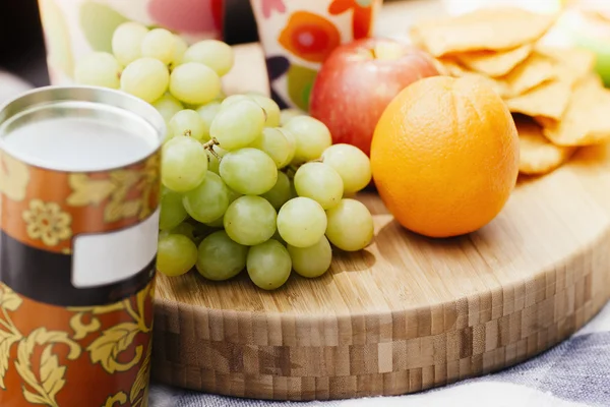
Need depth of the orange fruit from the camera.

65.4 cm

Next: depth of the red apple near (364,85) minus depth of the green grape near (248,171).

11.3 cm

How far is the bunch of green grapes from where the picture was taken?

63.1 cm

